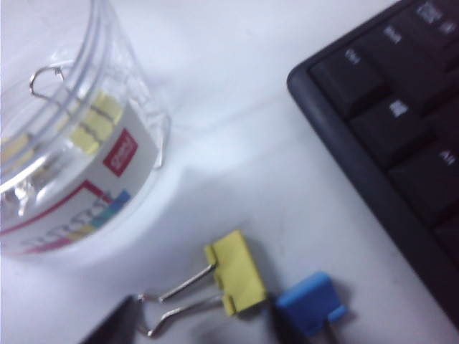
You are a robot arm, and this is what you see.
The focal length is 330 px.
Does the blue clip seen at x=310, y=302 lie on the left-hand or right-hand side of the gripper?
right
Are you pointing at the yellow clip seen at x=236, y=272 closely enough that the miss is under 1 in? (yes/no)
yes
